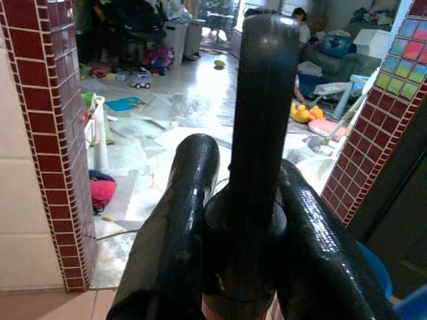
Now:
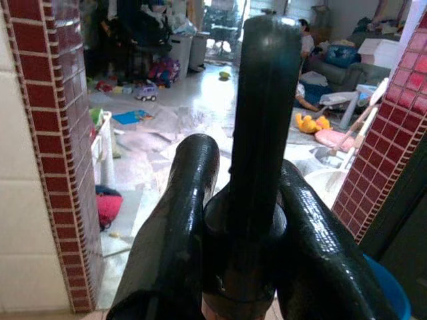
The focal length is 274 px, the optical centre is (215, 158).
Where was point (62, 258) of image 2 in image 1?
[55, 237]
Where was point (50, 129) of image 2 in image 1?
[42, 107]
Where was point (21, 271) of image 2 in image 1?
[15, 250]
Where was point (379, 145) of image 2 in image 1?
[368, 131]
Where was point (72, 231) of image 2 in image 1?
[65, 210]
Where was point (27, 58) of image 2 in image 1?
[18, 34]
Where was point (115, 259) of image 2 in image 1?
[109, 242]
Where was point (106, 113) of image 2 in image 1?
[99, 98]
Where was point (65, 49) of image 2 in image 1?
[56, 26]
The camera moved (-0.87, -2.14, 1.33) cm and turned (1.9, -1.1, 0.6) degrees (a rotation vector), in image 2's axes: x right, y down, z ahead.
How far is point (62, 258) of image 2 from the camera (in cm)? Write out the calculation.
Same point in image 1: (55, 237)
Lens distortion: small
Corrected for the turn = (55, 237) rotated by (-1.9, 1.1, -0.6) degrees = (61, 248)
Parallax in y = 248 − 258 = -10 px
Pixels from centre = 248 − 158 = 90 px
Depth = (focal length × move down − pixels from centre × move ahead) / parallax = (274 × (-2.14) − 90 × 1.33) / (-10) = (-586.36 − 119.7) / (-10) = -706.06 / (-10) = 70.6 cm
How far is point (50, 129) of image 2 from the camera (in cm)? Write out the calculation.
Same point in image 1: (42, 107)
Lens distortion: small
Corrected for the turn = (42, 107) rotated by (-1.9, 1.1, -0.6) degrees = (50, 119)
Parallax in y = 119 − 129 = -10 px
Pixels from centre = 119 − 158 = -39 px
Depth = (focal length × move down − pixels from centre × move ahead) / parallax = (274 × (-2.14) − (-39) × 1.33) / (-10) = (-586.36 − (-51.87)) / (-10) = -534.49 / (-10) = 53.4 cm
